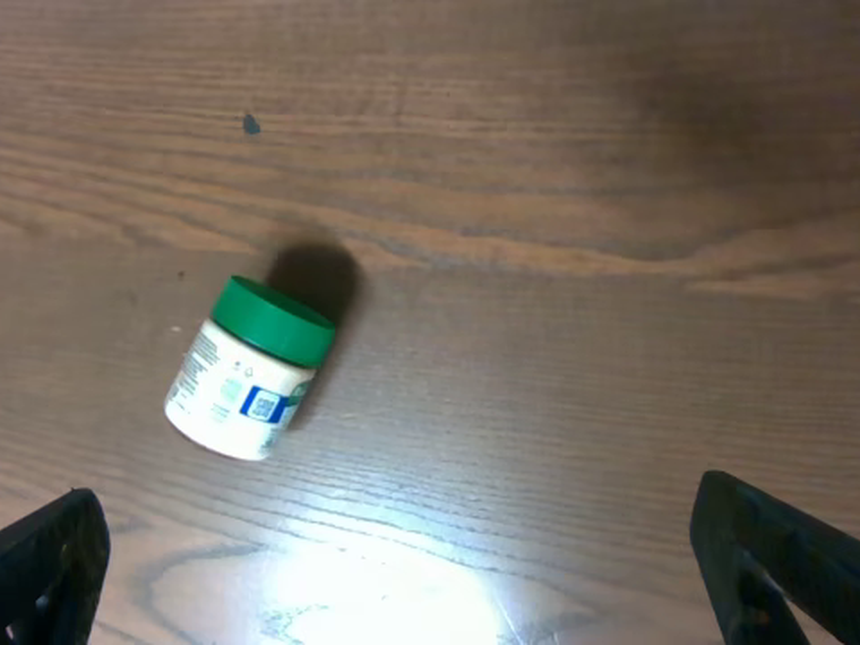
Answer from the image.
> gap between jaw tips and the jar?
21.0 centimeters
